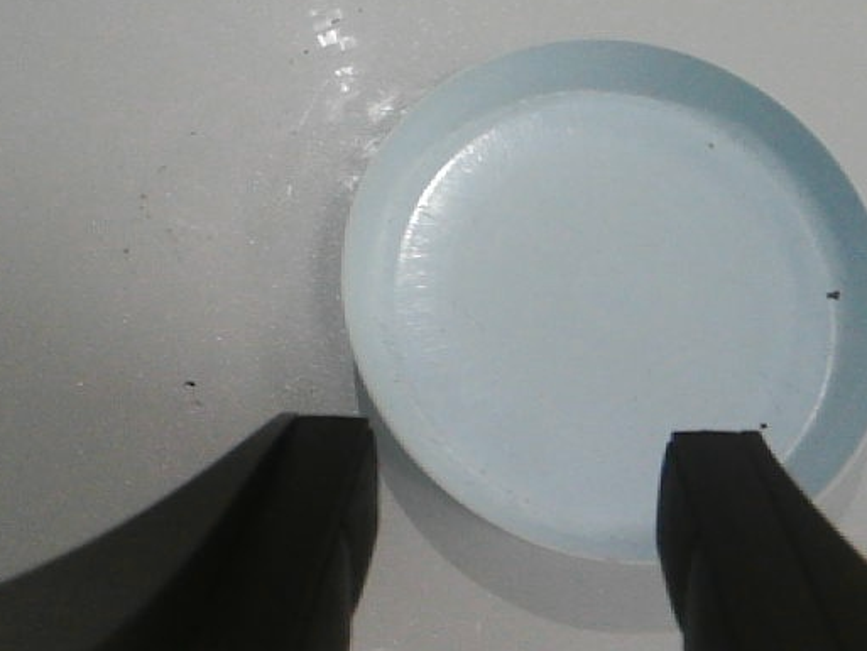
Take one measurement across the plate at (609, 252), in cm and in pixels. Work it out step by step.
Actual size ≈ 18.7 cm
Edges: (369, 390), (857, 197)
Size in the image = sqrt((857 - 369)^2 + (390 - 197)^2) = 525 px
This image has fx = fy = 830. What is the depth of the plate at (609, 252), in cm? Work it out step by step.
Depth = focal length * actual size / size in the image = 830 * 18.7 / 525 = 29.6 cm
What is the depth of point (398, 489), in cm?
26.2
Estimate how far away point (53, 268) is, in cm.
27.7
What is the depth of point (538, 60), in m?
0.315
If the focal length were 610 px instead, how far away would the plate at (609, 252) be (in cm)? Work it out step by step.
Depth = focal length * actual size / size in the image = 610 * 18.7 / 525 = 21.7 cm
